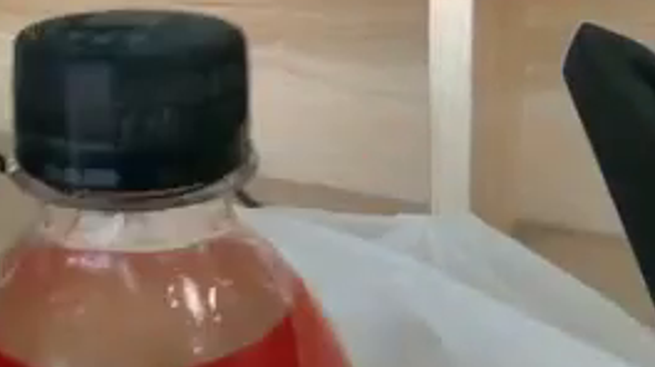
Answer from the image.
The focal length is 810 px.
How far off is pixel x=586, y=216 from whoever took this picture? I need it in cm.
41.0
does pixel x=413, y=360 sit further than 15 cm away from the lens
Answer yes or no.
Yes.
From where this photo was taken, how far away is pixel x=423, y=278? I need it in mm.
244
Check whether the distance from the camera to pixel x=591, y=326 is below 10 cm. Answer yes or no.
No.
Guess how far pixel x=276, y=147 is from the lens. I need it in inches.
19.4
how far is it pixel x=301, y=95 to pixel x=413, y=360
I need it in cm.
24.9
